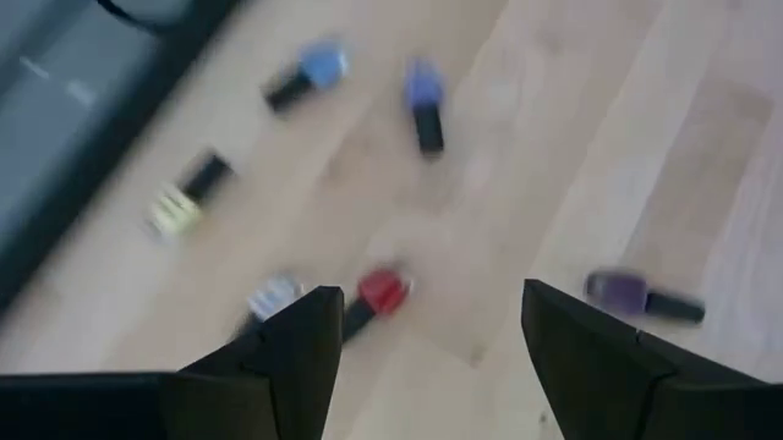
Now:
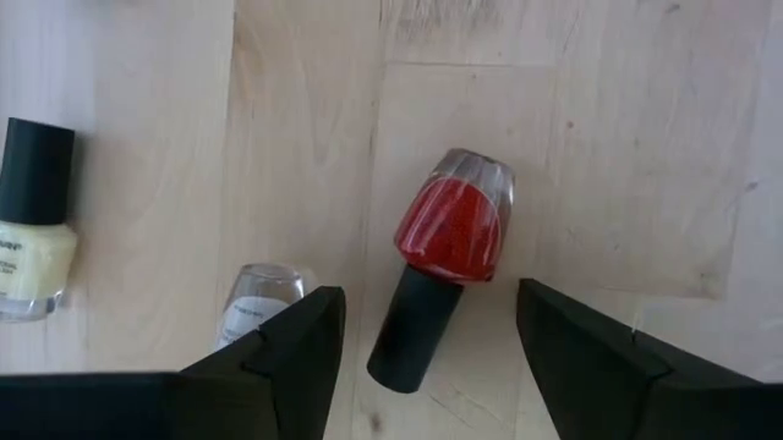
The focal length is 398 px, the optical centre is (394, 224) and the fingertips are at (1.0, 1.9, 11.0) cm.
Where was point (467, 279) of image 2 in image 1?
[379, 311]
